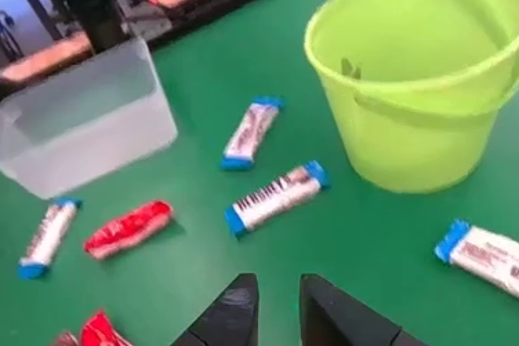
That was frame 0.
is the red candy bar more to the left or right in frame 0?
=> left
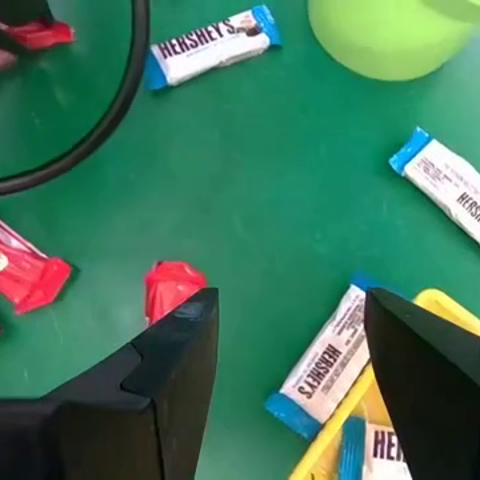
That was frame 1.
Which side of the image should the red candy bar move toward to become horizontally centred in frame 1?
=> right
